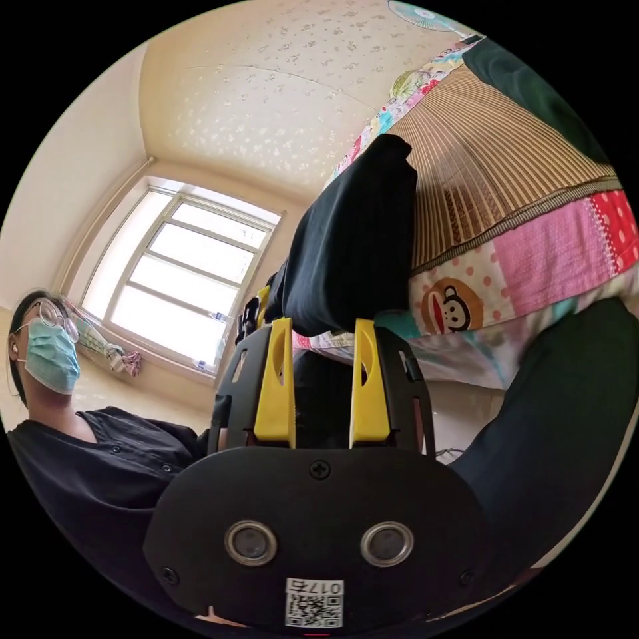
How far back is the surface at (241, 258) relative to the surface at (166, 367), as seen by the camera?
1.6 feet.

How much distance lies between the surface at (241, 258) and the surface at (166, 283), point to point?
2.7 feet.

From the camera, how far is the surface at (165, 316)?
4.6 feet.

